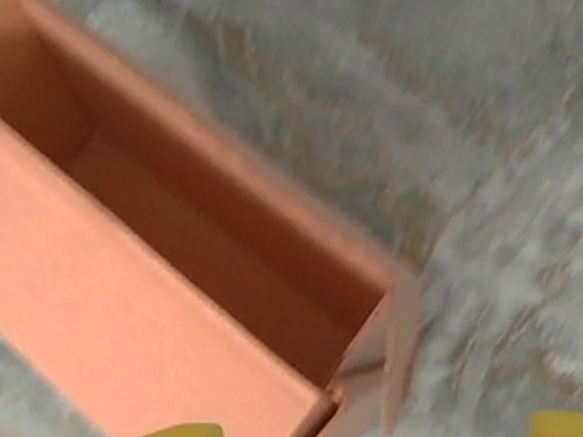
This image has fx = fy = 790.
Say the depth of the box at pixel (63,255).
0.194 metres from the camera.
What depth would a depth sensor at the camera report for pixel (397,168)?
Approximately 0.280 metres.
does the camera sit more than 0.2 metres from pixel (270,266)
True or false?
True
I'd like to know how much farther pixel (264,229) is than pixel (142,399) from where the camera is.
Just about 0.054 metres.
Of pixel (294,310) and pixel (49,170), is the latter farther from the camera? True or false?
False
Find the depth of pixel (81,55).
That's 0.228 metres.
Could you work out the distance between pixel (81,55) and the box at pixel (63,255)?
About 0.065 metres, straight-line.
